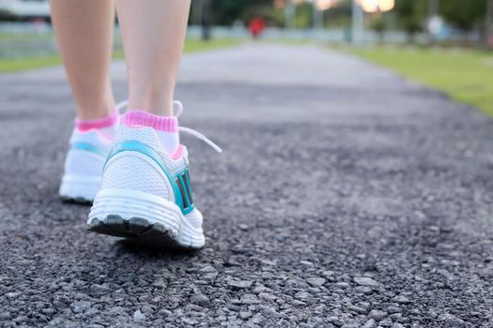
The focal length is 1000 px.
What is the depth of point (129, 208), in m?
1.027
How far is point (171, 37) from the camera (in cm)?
107.2
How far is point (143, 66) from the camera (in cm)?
106.6
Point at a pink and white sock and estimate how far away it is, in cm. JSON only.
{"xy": [158, 125], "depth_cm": 108.3}
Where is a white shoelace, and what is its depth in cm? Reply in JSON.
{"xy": [181, 128], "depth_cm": 114.5}
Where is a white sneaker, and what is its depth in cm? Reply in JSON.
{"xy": [147, 191], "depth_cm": 104.7}
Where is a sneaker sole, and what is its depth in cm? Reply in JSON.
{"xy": [141, 219], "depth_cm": 102.2}
